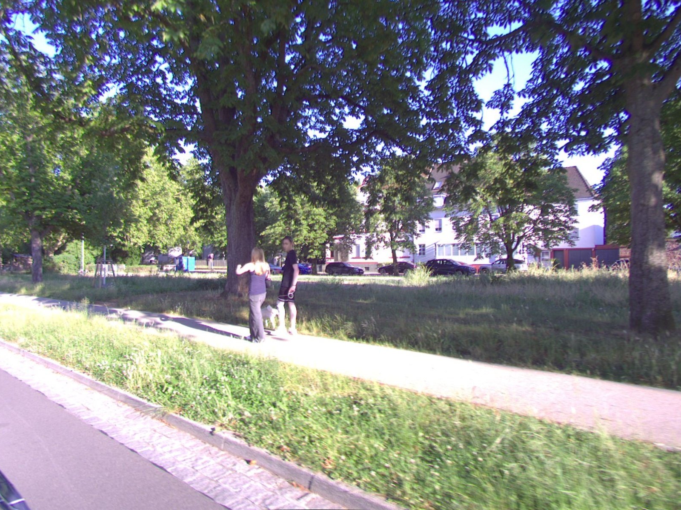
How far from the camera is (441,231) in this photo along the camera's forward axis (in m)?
51.4

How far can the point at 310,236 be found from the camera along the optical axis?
4012cm

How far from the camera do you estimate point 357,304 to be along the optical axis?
11320 millimetres

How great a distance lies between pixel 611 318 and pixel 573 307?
3284 millimetres

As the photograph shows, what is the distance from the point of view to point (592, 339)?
627 centimetres

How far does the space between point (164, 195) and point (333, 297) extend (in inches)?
1997

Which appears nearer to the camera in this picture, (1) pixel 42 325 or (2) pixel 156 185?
(1) pixel 42 325

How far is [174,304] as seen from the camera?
13.1m

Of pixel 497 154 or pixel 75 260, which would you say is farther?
pixel 75 260

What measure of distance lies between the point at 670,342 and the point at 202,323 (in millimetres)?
8745

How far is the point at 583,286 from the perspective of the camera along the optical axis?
504 inches

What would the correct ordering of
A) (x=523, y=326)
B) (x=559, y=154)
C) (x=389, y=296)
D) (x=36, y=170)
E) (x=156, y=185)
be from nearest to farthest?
(x=523, y=326) → (x=559, y=154) → (x=389, y=296) → (x=36, y=170) → (x=156, y=185)

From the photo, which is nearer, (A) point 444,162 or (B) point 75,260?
(A) point 444,162

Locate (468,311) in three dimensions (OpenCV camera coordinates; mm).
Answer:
(2822, 1211, 9550)

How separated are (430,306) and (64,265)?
53.5 m

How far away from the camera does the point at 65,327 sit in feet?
30.4

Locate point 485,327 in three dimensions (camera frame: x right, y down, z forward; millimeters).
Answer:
(2521, 1229, 7575)

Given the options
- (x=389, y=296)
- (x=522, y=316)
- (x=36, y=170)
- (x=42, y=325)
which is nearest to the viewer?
(x=522, y=316)

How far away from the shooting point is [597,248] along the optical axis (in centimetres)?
4485

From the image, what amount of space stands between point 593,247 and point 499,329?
44.5 m

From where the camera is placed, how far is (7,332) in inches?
354

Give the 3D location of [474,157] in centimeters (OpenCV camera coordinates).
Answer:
(301, -215, 973)

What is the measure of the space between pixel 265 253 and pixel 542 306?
6.32 metres
